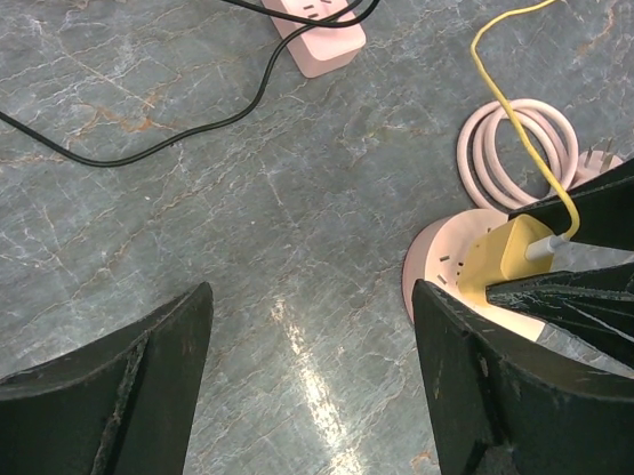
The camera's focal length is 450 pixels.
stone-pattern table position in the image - column 232, row 216
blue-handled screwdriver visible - N
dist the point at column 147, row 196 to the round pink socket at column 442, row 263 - 183 mm
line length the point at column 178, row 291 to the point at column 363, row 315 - 116 mm
